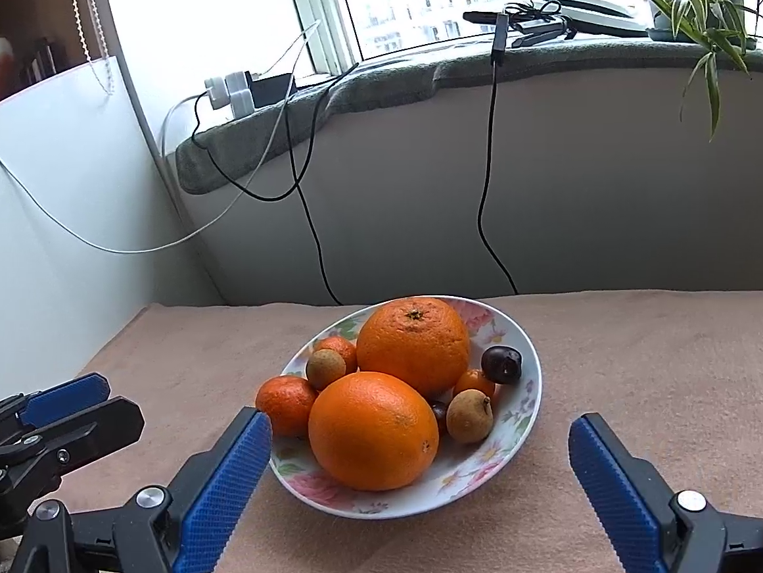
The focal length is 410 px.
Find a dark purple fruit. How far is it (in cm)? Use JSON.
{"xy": [500, 362], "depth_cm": 23.2}
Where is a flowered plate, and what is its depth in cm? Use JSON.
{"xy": [460, 469], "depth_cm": 20.4}
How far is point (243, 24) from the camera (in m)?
0.730
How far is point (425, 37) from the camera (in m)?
1.034
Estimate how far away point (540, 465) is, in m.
0.212
